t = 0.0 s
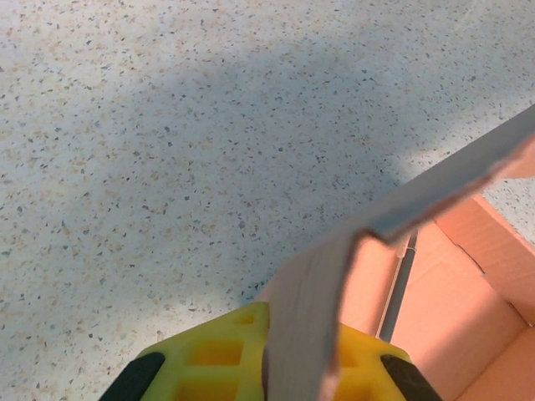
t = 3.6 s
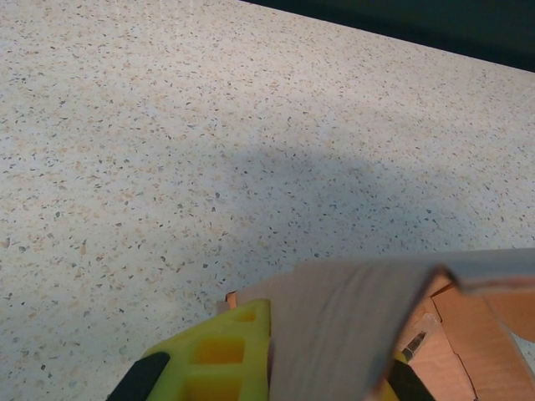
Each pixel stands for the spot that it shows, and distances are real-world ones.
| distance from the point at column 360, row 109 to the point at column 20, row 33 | 30 cm. |
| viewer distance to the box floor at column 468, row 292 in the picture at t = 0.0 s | 22 cm. |
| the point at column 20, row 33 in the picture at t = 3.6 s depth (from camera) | 27 cm. |
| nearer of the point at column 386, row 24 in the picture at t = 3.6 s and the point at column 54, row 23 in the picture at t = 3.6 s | The point at column 54, row 23 in the picture at t = 3.6 s. |
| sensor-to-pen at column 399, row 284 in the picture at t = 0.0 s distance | 21 cm. |
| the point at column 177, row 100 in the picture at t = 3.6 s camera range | 27 cm. |
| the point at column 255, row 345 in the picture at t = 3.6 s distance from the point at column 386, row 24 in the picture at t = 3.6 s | 46 cm. |
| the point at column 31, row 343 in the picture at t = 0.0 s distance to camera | 17 cm. |
